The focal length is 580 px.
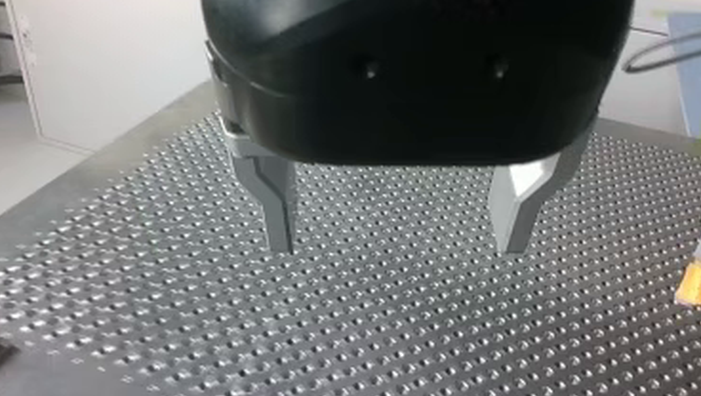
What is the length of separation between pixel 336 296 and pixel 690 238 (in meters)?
0.395

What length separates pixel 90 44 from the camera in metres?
1.677

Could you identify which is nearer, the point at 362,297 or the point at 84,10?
the point at 362,297

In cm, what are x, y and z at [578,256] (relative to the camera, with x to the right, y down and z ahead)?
(22.4, 5.7, 57.0)

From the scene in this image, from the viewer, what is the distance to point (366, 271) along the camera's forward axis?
20.38 inches

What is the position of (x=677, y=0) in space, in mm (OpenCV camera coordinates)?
(656, -396, 1166)

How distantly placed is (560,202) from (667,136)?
295 mm

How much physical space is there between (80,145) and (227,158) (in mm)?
1447

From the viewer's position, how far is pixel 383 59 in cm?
8.0

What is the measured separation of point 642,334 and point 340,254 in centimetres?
26.8

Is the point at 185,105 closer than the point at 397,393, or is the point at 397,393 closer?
the point at 397,393

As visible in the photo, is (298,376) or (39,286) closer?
(298,376)

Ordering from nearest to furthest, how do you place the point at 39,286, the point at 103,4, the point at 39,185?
the point at 39,286 < the point at 103,4 < the point at 39,185

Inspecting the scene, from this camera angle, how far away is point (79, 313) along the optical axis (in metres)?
0.443

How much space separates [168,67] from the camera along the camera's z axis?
162.5cm

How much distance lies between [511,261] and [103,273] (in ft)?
1.196

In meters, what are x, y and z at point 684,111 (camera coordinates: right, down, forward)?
(0.528, -0.137, 0.917)

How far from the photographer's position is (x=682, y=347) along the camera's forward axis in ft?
1.572

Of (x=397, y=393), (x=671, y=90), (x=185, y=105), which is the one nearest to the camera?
(x=397, y=393)

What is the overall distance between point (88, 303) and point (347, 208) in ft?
0.846

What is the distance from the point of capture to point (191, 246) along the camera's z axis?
0.521m

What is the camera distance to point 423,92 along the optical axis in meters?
0.083

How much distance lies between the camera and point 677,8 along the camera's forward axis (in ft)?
3.844
